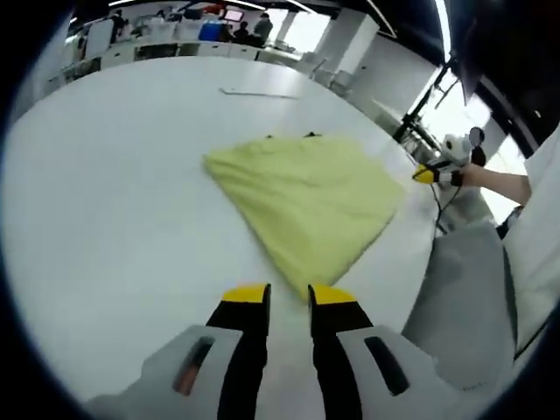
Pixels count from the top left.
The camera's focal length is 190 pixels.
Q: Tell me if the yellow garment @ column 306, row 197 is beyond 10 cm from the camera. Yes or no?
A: Yes.
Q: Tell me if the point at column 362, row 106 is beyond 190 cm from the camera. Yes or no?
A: Yes.
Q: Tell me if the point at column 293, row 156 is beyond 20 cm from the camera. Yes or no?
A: Yes.
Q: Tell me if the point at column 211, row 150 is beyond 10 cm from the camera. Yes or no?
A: Yes.
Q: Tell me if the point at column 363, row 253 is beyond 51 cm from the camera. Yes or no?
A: No.
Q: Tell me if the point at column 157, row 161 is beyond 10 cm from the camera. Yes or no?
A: Yes.
